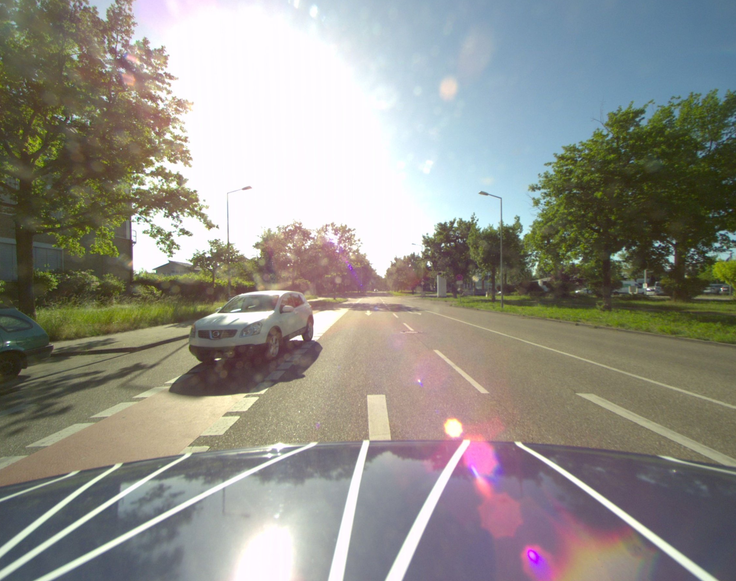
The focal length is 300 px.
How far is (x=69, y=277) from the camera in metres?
17.5

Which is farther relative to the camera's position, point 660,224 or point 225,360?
point 660,224

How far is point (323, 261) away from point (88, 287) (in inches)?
941

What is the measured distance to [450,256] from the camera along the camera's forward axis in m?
37.9

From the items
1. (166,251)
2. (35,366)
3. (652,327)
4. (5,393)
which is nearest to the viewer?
(5,393)

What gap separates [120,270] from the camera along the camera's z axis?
2409cm

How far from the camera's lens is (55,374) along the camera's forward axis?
21.4ft

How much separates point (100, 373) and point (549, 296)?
38675mm

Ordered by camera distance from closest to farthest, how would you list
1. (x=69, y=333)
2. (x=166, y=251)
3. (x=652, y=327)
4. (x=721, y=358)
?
(x=721, y=358) < (x=69, y=333) < (x=652, y=327) < (x=166, y=251)

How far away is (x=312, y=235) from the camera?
158 feet

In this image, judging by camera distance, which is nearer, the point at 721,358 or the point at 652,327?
the point at 721,358

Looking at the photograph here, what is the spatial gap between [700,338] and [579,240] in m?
7.22

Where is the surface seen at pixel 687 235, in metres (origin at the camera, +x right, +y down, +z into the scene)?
(13.48, -2.31, 12.56)

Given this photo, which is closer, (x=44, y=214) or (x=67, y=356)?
(x=67, y=356)

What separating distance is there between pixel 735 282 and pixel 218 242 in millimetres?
42531

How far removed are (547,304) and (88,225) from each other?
29.2 m

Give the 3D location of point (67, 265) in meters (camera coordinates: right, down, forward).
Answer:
(-20.19, -1.65, 19.87)

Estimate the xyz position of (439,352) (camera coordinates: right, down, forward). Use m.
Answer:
(1.86, 1.60, 7.67)

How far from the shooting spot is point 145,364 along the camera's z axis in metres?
7.29

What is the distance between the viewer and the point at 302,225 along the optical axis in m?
45.4

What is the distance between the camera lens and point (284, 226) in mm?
46002

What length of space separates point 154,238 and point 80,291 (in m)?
7.70

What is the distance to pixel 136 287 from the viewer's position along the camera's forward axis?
25.2 m
